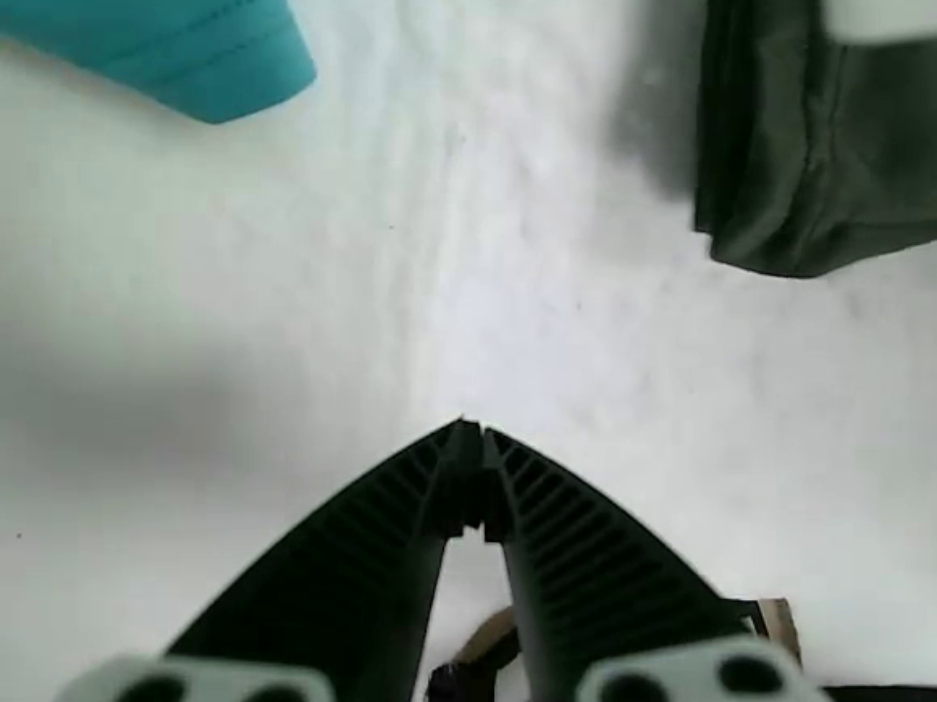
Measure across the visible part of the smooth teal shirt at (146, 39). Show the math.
True size ~ 5.4 cm
Opposite edges: (16, 39), (302, 39)
Apparent size = 302 - 16 = 286 px
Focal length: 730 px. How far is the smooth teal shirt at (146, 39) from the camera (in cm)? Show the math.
Depth = focal length * true size / apparent size = 730 * 5.4 / 286 = 13.8 cm
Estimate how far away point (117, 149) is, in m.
0.170
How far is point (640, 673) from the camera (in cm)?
7.3
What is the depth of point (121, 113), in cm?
16.6
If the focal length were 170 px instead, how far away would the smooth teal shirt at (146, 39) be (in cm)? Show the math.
Depth = focal length * true size / apparent size = 170 * 5.4 / 286 = 3.2 cm
